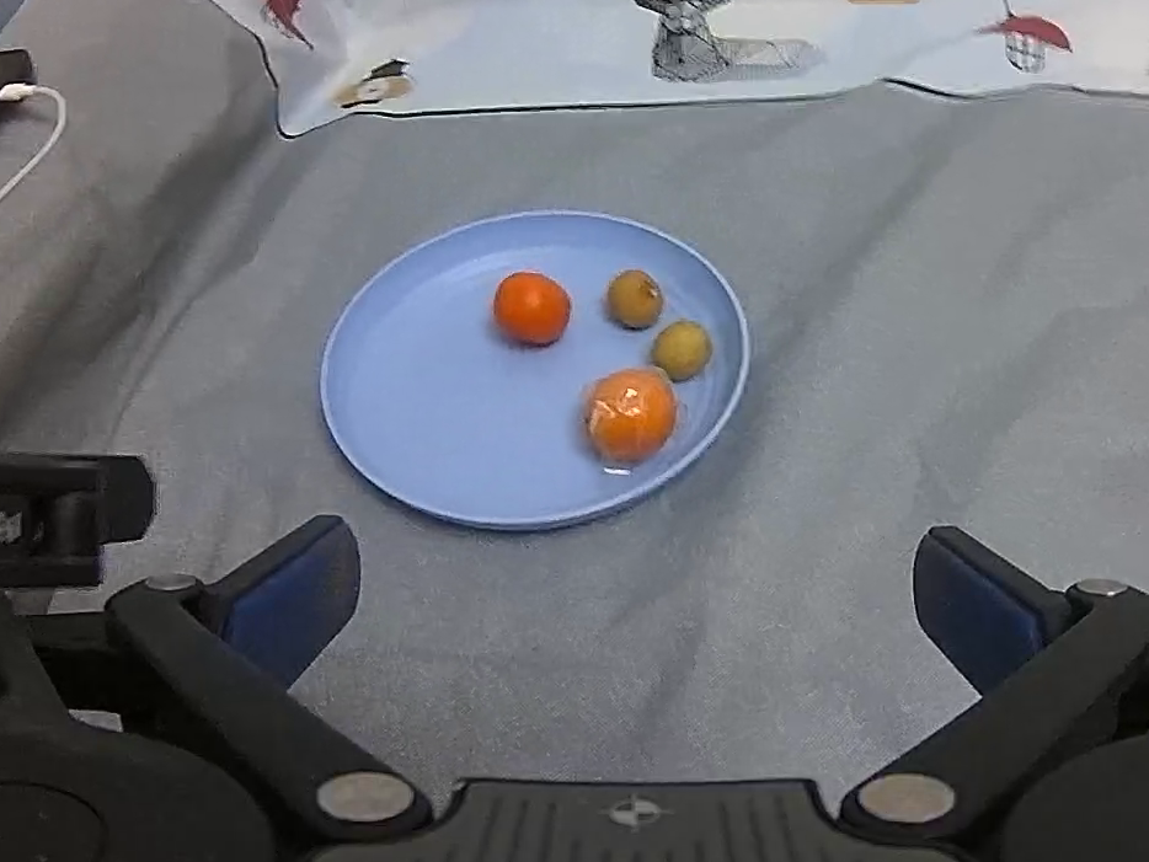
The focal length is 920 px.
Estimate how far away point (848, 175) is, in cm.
53.2
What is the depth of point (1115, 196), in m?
0.500
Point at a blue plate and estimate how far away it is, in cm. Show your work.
Position in the image: (405, 464)
Endpoints: (321, 406), (750, 335)
Size in the image = √((750 - 321)² + (406 - 335)²) = 435 px
Actual size ≈ 20.1 cm
Distance from the camera = focal length × actual size / size in the image = 920 × 20.1 / 435 = 42.5 cm
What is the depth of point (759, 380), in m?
0.419
